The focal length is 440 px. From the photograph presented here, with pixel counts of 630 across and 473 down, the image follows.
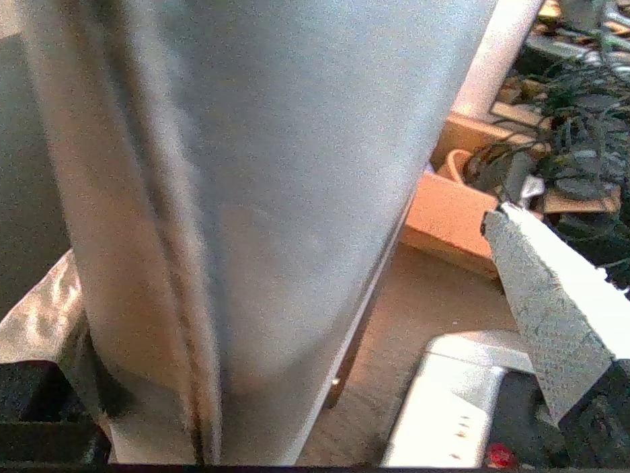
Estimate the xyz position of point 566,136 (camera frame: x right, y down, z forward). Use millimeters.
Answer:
(554, -220, 1005)

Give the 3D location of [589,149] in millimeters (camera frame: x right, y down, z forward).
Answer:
(591, -187, 982)

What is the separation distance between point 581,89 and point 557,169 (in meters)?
0.262

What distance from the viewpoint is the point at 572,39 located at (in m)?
1.245

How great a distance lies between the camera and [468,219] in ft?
3.073

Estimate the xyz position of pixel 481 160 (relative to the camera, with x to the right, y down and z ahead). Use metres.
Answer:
(0.413, -0.190, 1.125)

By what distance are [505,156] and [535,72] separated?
34.8 centimetres

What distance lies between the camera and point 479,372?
603mm

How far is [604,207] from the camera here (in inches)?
34.89

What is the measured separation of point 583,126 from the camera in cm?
100.6

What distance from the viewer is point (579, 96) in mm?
1085

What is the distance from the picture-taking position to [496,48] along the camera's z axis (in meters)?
1.061

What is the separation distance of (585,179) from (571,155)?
0.239ft

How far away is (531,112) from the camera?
3.715ft

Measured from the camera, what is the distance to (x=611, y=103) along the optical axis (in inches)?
39.88
